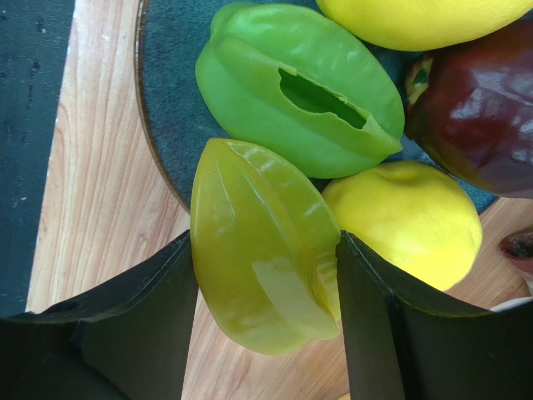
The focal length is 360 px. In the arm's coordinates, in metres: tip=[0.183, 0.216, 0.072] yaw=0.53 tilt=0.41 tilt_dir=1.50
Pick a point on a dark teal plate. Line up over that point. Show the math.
Dark teal plate: pixel (165, 91)
Spot straight below the gripper: (264, 240)
Offset right in the picture ≈ -0.032 m
Offset up in the picture ≈ 0.055 m
Picture right, in the arm's axes = (cos(yaw), sin(yaw)) = (cos(0.53), sin(0.53)) = (0.863, 0.506)
Picture up, in the arm's axes = (-sin(yaw), cos(yaw)) = (-0.506, 0.863)
Move = offset right × picture right + offset up × picture up = -0.032 × (0.863, 0.506) + 0.055 × (-0.506, 0.863) = (-0.055, 0.031) m
New position = tip + move = (0.183, 0.216) + (-0.055, 0.031) = (0.128, 0.247) m
Length of the move = √((-0.055)² + 0.031²) = 0.063 m
Lined up to begin with (within 0.02 m)? 0.063 ≥ 0.02, so no
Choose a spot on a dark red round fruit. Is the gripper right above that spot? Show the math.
Dark red round fruit: pixel (532, 108)
Spot straight below the gripper: (264, 240)
Offset right in the picture ≈ 0.094 m
Offset up in the picture ≈ 0.054 m
Picture right, in the arm's axes = (cos(yaw), sin(yaw)) = (cos(0.53), sin(0.53)) = (0.863, 0.506)
Picture up, in the arm's axes = (-sin(yaw), cos(yaw)) = (-0.506, 0.863)
Move = offset right × picture right + offset up × picture up = 0.094 × (0.863, 0.506) + 0.054 × (-0.506, 0.863) = (0.054, 0.094) m
New position = tip + move = (0.183, 0.216) + (0.054, 0.094) = (0.237, 0.310) m
Length of the move = √(0.054² + 0.094²) = 0.108 m
Lined up (within 0.02 m)? 0.108 ≥ 0.02, so no
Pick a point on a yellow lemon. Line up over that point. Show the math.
Yellow lemon: pixel (424, 16)
Spot straight below the gripper: (264, 240)
Offset right in the picture ≈ 0.051 m
Offset up in the picture ≈ 0.083 m
Picture right, in the arm's axes = (cos(yaw), sin(yaw)) = (cos(0.53), sin(0.53)) = (0.863, 0.506)
Picture up, in the arm's axes = (-sin(yaw), cos(yaw)) = (-0.506, 0.863)
Move = offset right × picture right + offset up × picture up = 0.051 × (0.863, 0.506) + 0.083 × (-0.506, 0.863) = (0.002, 0.097) m
New position = tip + move = (0.183, 0.216) + (0.002, 0.097) = (0.185, 0.313) m
Length of the move = √(0.002² + 0.097²) = 0.097 m
Lined up to begin with (within 0.02 m)? 0.097 ≥ 0.02, so no
